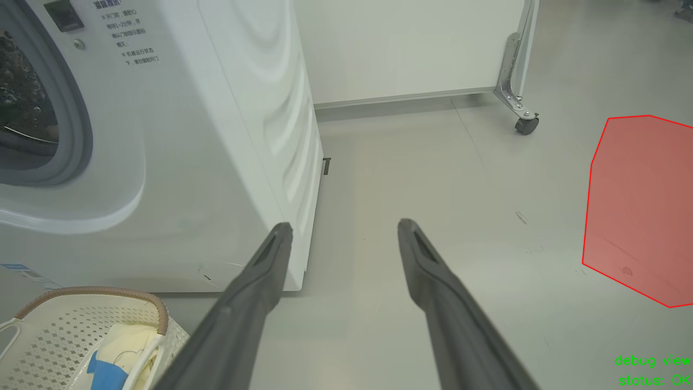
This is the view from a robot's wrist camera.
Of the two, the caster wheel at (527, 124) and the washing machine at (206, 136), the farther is the caster wheel.
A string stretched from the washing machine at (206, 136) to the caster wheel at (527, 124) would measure eighty-one centimetres.
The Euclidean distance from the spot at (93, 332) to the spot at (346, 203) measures fifty-two centimetres.
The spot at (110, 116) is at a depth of twenty-five centimetres.
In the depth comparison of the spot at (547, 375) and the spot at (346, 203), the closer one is the spot at (547, 375).
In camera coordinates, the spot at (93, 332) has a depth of forty-four centimetres.
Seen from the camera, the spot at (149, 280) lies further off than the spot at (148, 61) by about twenty-five centimetres.
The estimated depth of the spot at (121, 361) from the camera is thirty-five centimetres.
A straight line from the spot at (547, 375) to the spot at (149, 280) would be sixty-three centimetres long.
